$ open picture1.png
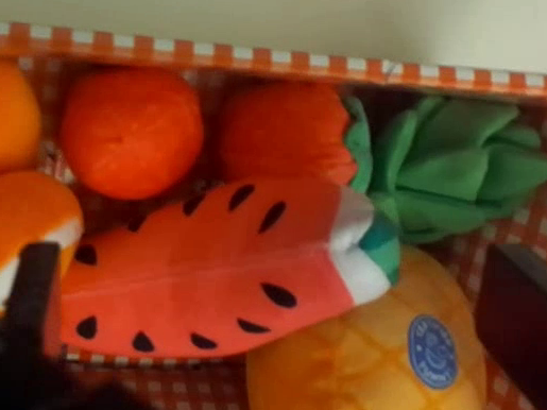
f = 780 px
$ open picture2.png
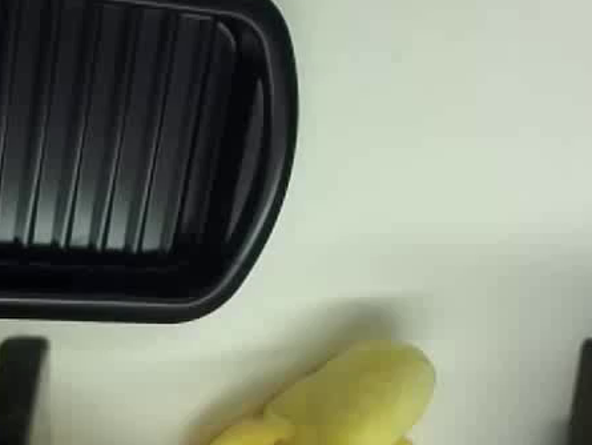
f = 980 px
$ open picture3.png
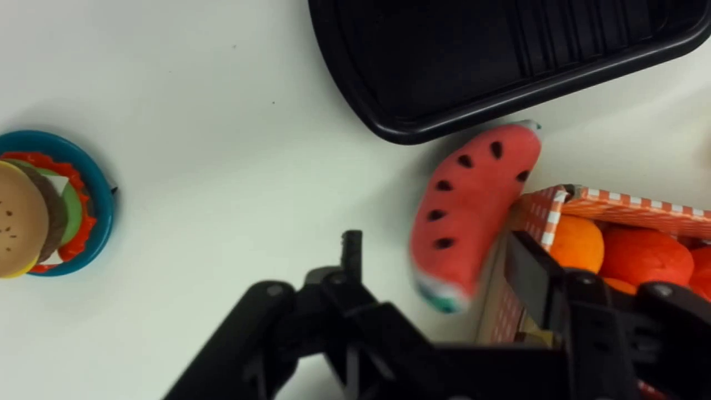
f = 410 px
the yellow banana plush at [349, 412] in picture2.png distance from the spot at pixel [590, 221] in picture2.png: 18.3 cm.
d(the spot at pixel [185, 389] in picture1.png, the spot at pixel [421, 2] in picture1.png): 18.6 cm.
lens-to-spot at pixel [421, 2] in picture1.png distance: 33.0 cm.
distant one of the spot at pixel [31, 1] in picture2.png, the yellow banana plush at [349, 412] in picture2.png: The yellow banana plush at [349, 412] in picture2.png.
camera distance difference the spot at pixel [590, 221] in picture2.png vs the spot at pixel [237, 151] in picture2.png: 11.8 cm.
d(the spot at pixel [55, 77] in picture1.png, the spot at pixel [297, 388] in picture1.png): 14.1 cm.
